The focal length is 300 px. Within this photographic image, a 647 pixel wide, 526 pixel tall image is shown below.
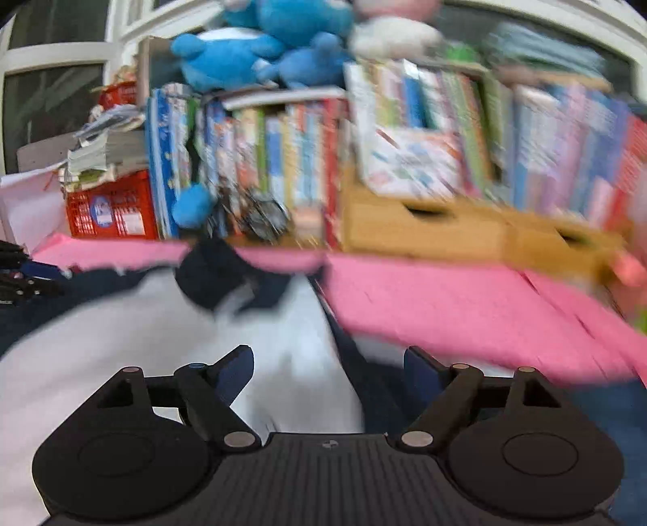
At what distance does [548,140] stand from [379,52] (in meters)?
0.27

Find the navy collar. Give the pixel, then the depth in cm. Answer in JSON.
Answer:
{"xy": [214, 275], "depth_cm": 31.6}

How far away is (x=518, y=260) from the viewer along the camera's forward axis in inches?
14.43

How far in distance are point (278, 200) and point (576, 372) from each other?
0.47 meters

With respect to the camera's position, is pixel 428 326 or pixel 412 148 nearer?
pixel 428 326

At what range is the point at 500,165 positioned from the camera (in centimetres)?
37.6

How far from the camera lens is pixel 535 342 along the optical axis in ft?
0.81

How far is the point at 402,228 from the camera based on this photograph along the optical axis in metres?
0.40

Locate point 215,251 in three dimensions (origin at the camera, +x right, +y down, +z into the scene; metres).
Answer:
(-0.134, -0.030, 0.338)

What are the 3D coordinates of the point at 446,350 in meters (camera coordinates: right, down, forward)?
(0.104, 0.065, 0.252)

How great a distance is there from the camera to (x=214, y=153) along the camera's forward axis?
450 millimetres

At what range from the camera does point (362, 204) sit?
402mm

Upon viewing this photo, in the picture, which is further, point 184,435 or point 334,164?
point 334,164

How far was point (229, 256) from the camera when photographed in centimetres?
34.8

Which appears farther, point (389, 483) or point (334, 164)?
point (334, 164)

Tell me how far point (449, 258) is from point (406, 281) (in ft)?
0.28

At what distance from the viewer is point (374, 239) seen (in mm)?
415

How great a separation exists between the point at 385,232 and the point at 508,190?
7.84 inches
